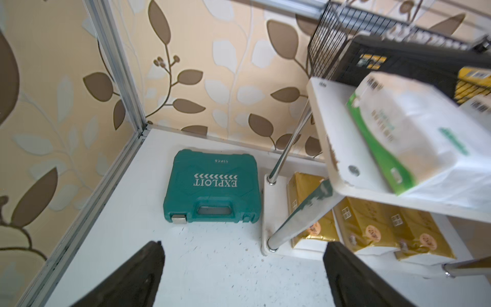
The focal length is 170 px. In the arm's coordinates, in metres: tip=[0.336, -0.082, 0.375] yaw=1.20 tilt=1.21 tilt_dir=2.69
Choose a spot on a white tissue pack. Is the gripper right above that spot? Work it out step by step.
White tissue pack: at (430, 146)
Going straight down, the gripper lands at: (208, 298)
Offset right in the picture ≈ 0.146 m
Offset up in the picture ≈ 0.070 m
Picture right, in the arm's axes = (cos(yaw), sin(yaw)) = (cos(1.20), sin(1.20)) = (0.362, 0.932)
Picture up, in the arm's axes = (-sin(yaw), cos(yaw)) = (-0.932, 0.362)
Move = offset right × picture right + offset up × picture up = 0.146 × (0.362, 0.932) + 0.070 × (-0.932, 0.362) = (-0.012, 0.161) m
Goal = tip + move = (0.336, -0.082) + (-0.012, 0.161) = (0.324, 0.079) m
Length of the move = √((-0.012)² + 0.161²) = 0.161 m
Lined up (within 0.02 m)? 0.161 ≥ 0.02, so no
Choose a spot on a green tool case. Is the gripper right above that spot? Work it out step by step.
Green tool case: at (213, 182)
Going straight down, the gripper lands at: (208, 298)
Offset right in the picture ≈ -0.021 m, ignoring height (the point only appears right of the landing spot because of the viewpoint)
Offset up in the picture ≈ 0.227 m
Picture right, in the arm's axes = (cos(yaw), sin(yaw)) = (cos(1.20), sin(1.20)) = (0.362, 0.932)
Picture up, in the arm's axes = (-sin(yaw), cos(yaw)) = (-0.932, 0.362)
Move = offset right × picture right + offset up × picture up = -0.021 × (0.362, 0.932) + 0.227 × (-0.932, 0.362) = (-0.219, 0.063) m
Goal = tip + move = (0.336, -0.082) + (-0.219, 0.063) = (0.117, -0.019) m
Length of the move = √((-0.219)² + 0.063²) = 0.228 m
Lined up (within 0.02 m)? 0.228 ≥ 0.02, so no
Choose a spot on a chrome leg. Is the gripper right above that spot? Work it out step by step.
Chrome leg: at (324, 198)
Going straight down, the gripper lands at: (208, 298)
Offset right in the picture ≈ 0.114 m
Offset up in the picture ≈ 0.074 m
Picture right, in the arm's axes = (cos(yaw), sin(yaw)) = (cos(1.20), sin(1.20)) = (0.362, 0.932)
Picture up, in the arm's axes = (-sin(yaw), cos(yaw)) = (-0.932, 0.362)
Move = offset right × picture right + offset up × picture up = 0.114 × (0.362, 0.932) + 0.074 × (-0.932, 0.362) = (-0.028, 0.133) m
Goal = tip + move = (0.336, -0.082) + (-0.028, 0.133) = (0.308, 0.051) m
Length of the move = √((-0.028)² + 0.133²) = 0.136 m
Lined up (within 0.02 m)? 0.136 ≥ 0.02, so no
